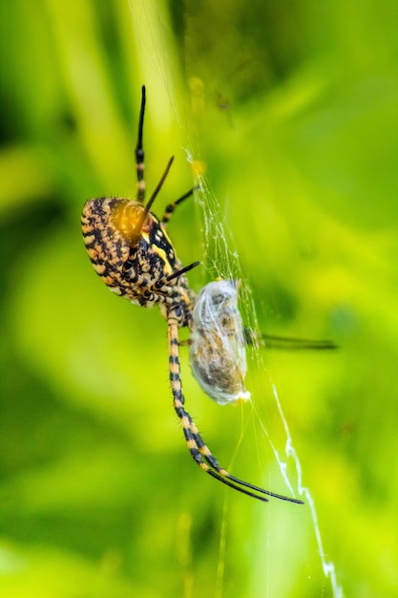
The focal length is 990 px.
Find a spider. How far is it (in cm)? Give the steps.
Location: (150, 284)
Endpoints: (141, 92), (244, 493)
Apparent span = √((244 - 141)² + (493 - 92)²) = 414 px
Real span ≈ 5.2 cm
Depth = focal length × real span / apparent span = 990 × 5.2 / 414 = 12.4 cm
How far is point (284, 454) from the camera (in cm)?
12.3
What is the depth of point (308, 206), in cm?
12.8
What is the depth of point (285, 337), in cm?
12.6
